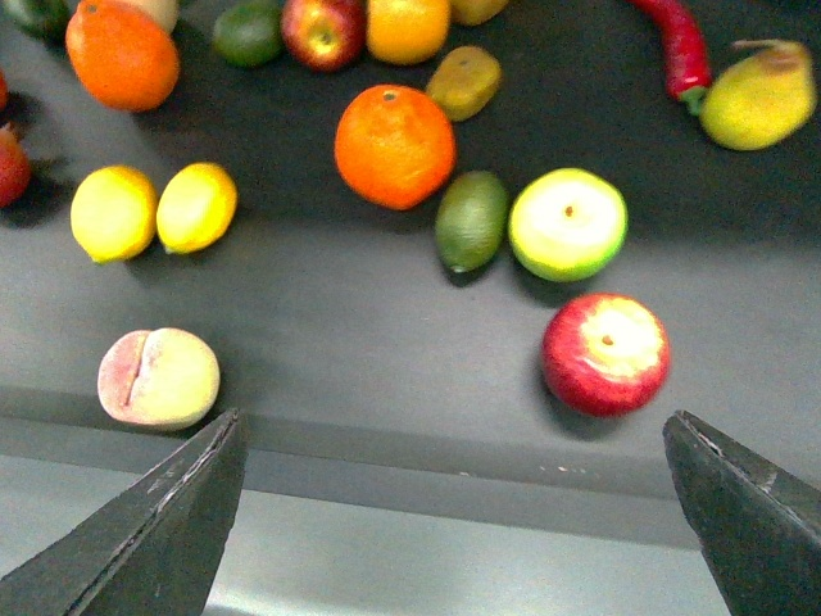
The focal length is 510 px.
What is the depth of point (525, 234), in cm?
37.9
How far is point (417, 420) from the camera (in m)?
0.389
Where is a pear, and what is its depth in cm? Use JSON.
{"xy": [758, 95], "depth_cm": 39.8}
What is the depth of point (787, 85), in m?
0.390
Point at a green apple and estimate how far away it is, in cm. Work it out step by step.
Pixel: (567, 222)
Edges: (525, 267), (608, 184)
Apparent span = √((608 - 525)² + (267 - 184)²) = 117 px
Real span ≈ 8.8 cm
Distance from the camera = focal length × real span / apparent span = 510 × 8.8 / 117 = 38.4 cm
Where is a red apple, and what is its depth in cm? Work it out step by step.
Pixel: (604, 354)
Edges: (541, 354), (670, 354)
Apparent span = 670 - 541 = 129 px
Real span ≈ 8.1 cm
Distance from the camera = focal length × real span / apparent span = 510 × 8.1 / 129 = 32.0 cm
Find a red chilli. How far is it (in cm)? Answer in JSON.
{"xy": [683, 49], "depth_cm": 45.3}
